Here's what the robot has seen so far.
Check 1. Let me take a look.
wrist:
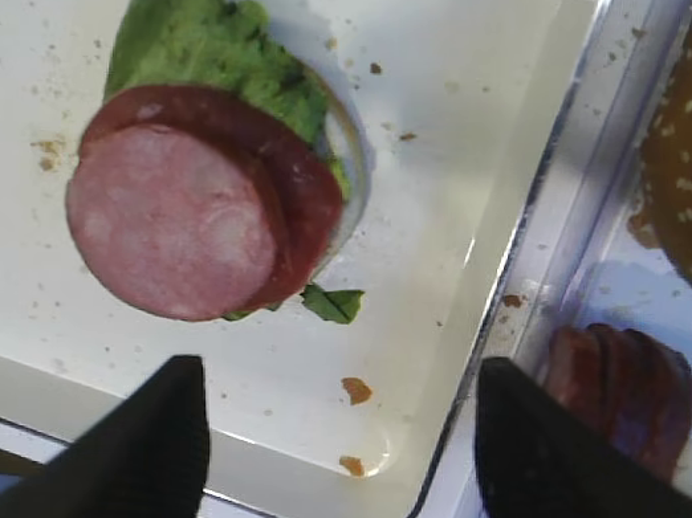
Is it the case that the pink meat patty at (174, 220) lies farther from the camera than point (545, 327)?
no
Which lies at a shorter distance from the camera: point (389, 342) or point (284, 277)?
point (284, 277)
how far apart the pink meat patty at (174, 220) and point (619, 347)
13.4 cm
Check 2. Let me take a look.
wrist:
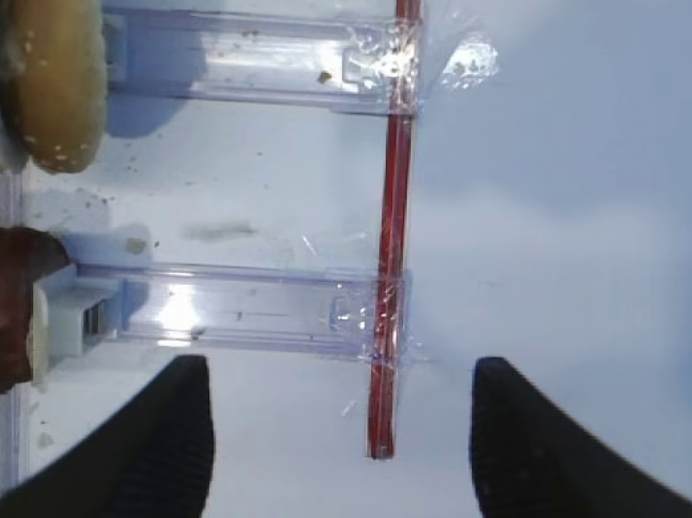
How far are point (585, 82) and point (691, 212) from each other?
7.1 cm
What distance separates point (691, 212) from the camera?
27.6 cm
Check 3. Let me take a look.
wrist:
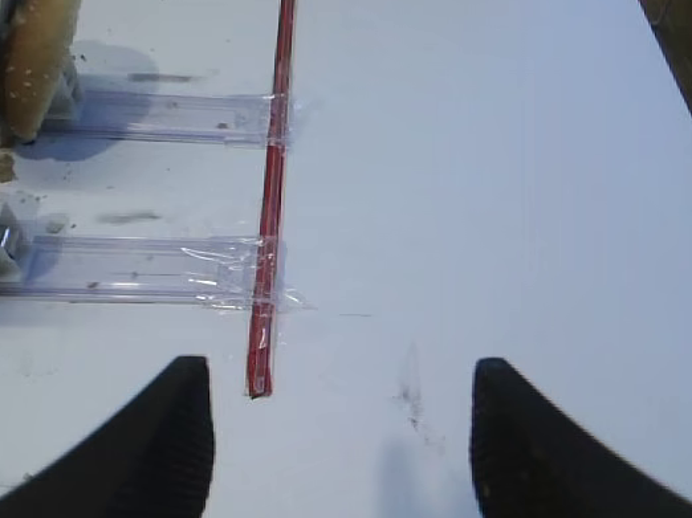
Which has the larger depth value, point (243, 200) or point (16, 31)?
point (243, 200)
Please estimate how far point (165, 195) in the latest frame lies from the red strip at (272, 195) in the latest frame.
5.9 cm
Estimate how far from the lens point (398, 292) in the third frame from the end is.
23.5 cm
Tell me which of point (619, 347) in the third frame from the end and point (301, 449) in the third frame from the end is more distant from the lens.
point (301, 449) in the third frame from the end
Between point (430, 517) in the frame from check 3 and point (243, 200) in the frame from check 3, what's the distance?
18.6 cm
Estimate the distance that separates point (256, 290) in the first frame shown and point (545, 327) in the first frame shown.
10.6 cm
